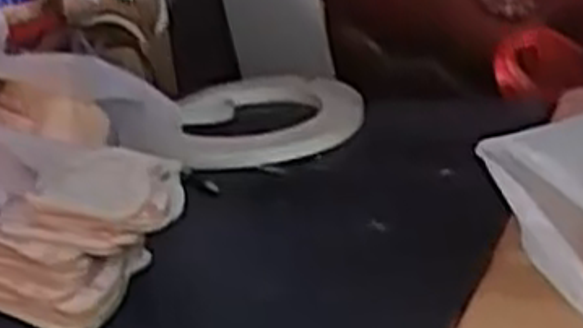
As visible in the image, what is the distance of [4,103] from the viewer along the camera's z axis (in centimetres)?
112.5

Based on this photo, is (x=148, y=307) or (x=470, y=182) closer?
(x=148, y=307)

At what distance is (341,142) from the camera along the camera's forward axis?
124.9 centimetres

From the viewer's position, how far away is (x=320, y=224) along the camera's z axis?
1.09 m

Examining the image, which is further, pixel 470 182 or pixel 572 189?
pixel 470 182

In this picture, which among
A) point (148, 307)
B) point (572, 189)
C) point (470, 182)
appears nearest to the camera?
point (572, 189)

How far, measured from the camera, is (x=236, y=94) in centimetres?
140.2

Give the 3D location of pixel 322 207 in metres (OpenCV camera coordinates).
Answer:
(0.029, 0.041, 1.129)

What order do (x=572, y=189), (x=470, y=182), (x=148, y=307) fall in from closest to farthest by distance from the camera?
1. (x=572, y=189)
2. (x=148, y=307)
3. (x=470, y=182)

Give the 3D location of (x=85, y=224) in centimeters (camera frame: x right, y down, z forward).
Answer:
(-16.3, 4.8, 94.0)

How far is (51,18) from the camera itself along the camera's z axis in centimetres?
148.7

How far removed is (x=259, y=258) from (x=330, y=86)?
359 millimetres

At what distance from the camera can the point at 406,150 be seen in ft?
4.02

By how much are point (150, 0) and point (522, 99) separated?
17.93 inches

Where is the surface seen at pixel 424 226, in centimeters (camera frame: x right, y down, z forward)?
(11.9, 5.6, 106.1)

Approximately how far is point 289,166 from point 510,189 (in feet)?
1.47

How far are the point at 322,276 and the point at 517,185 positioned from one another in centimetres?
26.0

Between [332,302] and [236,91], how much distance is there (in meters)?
0.53

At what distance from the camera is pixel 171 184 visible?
99.2 cm

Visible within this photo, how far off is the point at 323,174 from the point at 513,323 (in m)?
0.38

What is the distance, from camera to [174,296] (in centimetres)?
98.0

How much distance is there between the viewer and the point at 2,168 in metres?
1.08

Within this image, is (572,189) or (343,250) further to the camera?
(343,250)
